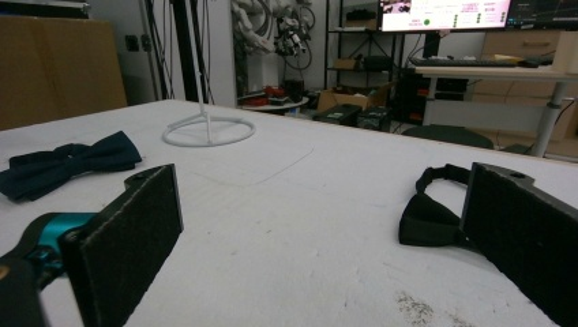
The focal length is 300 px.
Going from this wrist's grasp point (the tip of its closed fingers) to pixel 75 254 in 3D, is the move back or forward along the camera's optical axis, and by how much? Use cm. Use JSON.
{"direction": "back", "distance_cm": 5.8}

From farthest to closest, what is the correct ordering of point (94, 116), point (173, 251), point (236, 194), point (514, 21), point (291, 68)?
point (291, 68) → point (514, 21) → point (94, 116) → point (236, 194) → point (173, 251)

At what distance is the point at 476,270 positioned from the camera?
0.18 metres

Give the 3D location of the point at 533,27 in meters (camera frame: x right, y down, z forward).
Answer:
(1.156, -0.639, 1.392)

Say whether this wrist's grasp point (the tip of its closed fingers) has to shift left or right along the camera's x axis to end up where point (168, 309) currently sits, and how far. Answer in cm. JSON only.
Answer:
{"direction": "left", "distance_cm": 7.4}

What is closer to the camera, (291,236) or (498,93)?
(291,236)

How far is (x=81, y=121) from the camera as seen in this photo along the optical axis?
527mm

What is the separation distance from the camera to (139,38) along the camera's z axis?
180.2 centimetres

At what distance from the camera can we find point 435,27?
149.9cm

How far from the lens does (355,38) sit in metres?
3.01

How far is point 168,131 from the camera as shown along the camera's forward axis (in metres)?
0.45

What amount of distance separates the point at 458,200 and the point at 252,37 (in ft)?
8.61

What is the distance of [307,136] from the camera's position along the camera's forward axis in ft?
1.41

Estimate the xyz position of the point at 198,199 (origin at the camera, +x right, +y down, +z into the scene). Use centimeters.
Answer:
(-8.2, 3.3, 26.7)

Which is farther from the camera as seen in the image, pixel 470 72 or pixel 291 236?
pixel 470 72

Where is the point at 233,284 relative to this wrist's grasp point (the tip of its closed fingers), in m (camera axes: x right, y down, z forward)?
(-0.041, 0.065, 0.062)

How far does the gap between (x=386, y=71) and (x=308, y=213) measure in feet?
9.44

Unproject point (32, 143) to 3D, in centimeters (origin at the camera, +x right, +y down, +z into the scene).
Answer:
(-36.6, -2.7, 41.8)

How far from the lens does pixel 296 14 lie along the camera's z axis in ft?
9.51

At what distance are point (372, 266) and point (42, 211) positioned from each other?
27.1cm

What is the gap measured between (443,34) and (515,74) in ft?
1.59

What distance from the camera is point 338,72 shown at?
319.5 cm

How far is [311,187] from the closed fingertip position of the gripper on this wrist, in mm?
175

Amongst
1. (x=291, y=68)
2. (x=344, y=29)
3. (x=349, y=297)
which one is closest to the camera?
(x=349, y=297)

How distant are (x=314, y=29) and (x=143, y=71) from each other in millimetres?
1937

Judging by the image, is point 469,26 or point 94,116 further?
point 469,26

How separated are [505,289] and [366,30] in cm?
286.9
